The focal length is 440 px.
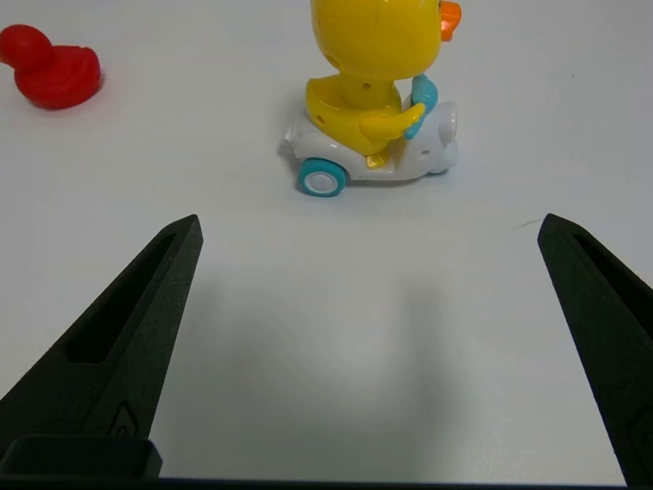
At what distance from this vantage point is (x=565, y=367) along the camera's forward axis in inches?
7.45

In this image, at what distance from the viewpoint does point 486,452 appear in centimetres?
17.2

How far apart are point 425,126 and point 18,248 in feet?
0.69

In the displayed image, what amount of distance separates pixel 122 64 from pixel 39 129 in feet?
0.23

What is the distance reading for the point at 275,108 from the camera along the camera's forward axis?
0.28 metres

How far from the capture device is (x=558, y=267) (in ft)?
0.35

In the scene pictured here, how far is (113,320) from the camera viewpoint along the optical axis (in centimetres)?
8.5

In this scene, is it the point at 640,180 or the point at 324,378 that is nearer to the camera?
the point at 324,378

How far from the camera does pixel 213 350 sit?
19.5 centimetres

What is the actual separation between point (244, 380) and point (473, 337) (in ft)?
0.34

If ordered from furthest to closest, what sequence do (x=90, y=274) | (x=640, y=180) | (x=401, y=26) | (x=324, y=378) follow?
(x=640, y=180) → (x=90, y=274) → (x=324, y=378) → (x=401, y=26)

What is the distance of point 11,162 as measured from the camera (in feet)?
0.83

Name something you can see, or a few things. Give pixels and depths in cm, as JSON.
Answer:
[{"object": "toy", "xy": [376, 102], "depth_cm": 19.9}]

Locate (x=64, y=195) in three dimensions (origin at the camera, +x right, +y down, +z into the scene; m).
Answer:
(-0.143, -0.027, 0.242)

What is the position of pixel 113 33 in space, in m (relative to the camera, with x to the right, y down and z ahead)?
(-0.153, -0.152, 0.319)

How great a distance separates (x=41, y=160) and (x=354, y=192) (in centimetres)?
18.1

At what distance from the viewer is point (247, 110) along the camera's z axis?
0.902ft

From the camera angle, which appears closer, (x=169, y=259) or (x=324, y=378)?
(x=169, y=259)
